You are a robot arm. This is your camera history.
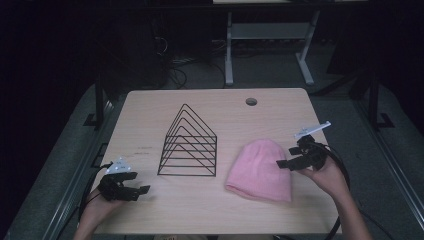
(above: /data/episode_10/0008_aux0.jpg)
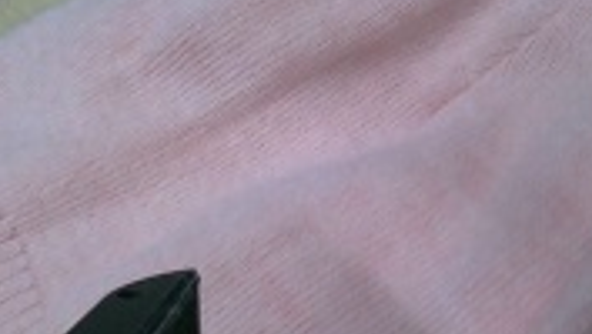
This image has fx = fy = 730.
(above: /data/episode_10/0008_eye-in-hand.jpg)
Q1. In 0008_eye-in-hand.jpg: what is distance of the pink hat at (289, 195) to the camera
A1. 16.8 centimetres

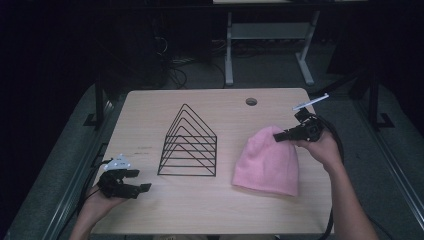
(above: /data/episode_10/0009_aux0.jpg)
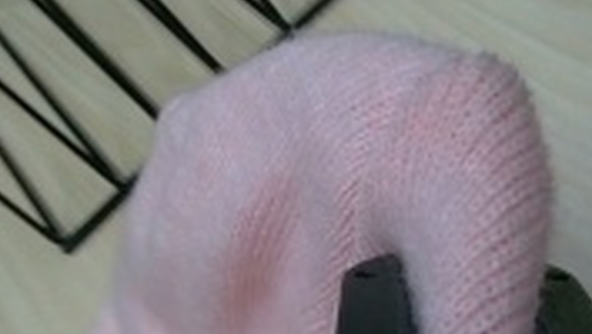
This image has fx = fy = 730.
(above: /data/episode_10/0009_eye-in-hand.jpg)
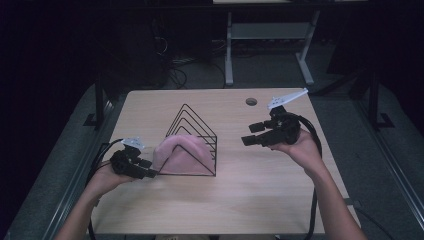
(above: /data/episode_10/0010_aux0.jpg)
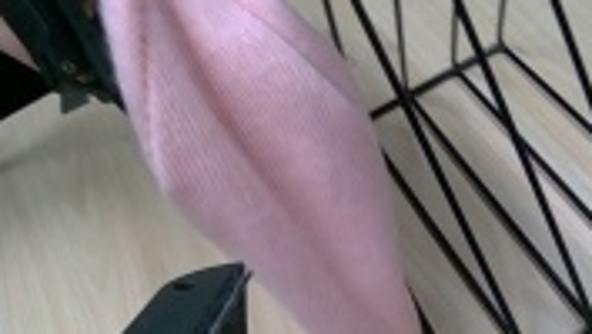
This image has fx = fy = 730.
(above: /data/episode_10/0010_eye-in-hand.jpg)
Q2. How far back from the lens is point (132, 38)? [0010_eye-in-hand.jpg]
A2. 20.7 centimetres

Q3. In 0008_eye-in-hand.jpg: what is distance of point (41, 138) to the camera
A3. 18.9 centimetres

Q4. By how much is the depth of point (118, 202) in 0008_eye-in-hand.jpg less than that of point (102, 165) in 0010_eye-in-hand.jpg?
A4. 30.6 centimetres

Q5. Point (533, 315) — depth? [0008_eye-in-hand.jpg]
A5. 13.9 centimetres

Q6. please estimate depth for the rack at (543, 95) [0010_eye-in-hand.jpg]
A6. 38.1 centimetres

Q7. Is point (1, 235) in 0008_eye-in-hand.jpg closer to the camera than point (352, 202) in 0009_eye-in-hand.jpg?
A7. no

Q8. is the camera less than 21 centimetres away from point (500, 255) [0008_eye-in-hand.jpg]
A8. yes

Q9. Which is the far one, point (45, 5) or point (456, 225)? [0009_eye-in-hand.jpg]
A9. point (45, 5)

